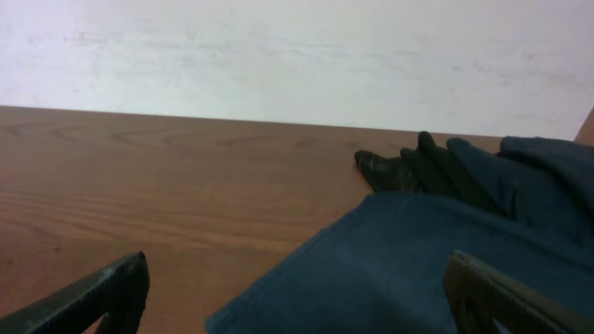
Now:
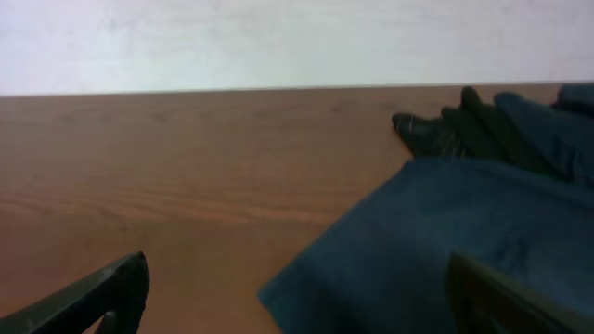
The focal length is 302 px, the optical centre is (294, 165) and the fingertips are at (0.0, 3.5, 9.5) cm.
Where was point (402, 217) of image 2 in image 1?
[361, 248]
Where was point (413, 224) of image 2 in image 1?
[371, 255]
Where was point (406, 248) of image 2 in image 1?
[363, 278]
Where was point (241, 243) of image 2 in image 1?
[193, 269]
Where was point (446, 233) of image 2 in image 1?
[402, 265]
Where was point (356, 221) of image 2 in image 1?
[315, 250]
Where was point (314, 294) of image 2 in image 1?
[266, 324]
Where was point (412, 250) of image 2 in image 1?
[369, 280]
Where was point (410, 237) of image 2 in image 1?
[368, 268]
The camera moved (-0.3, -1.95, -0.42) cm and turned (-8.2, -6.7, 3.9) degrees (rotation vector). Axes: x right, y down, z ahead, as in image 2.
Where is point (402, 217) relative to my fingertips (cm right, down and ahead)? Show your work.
Match in image 1: (361, 248)
Lens distortion: small
Without the rotation = (361, 248) rotated by (8.2, 6.7, -3.9) degrees = (401, 199)
Disparity in y = 199 - 217 = -18 px
Pixels from centre = 199 - 165 = 34 px
Depth = (focal length * move down - pixels from centre * move ahead) / disparity = (302 * (-1.95) - 34 * (-0.42)) / (-18) = (-588.9 - (-14.28)) / (-18) = -574.62 / (-18) = 31.9 cm
Right of the camera = (x - centre x) * depth / focal length = (402 - 294) * 31.9 / 302 = 11.4 cm
Down from the camera = (y - centre y) * depth / focal length = (217 - 165) * 31.9 / 302 = 5.5 cm
From the fingertips = (right, down, depth) - fingertips = (11.4, 5.5, 31.9) - (0.0, 3.5, 9.5) = (11.4, 2.0, 22.4) cm
Between the fingers? no
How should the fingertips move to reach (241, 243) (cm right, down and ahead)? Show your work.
Match in image 1: (193, 269)
Lens distortion: small
Without the rotation = (193, 269) rotated by (8.2, 6.7, -3.9) degrees = (239, 225)
Disparity in y = 225 - 243 = -18 px
Pixels from centre = 225 - 165 = 60 px
Depth = (focal length * move down - pixels from centre * move ahead) / disparity = (302 * (-1.95) - 60 * (-0.42)) / (-18) = (-588.9 - (-25.2)) / (-18) = -563.7 / (-18) = 31.3 cm
Right of the camera = (x - centre x) * depth / focal length = (241 - 294) * 31.3 / 302 = -5.5 cm
Down from the camera = (y - centre y) * depth / focal length = (243 - 165) * 31.3 / 302 = 8.1 cm
From the fingertips = (right, down, depth) - fingertips = (-5.5, 8.1, 31.3) - (0.0, 3.5, 9.5) = (-5.5, 4.6, 21.8) cm
Between the fingers? no
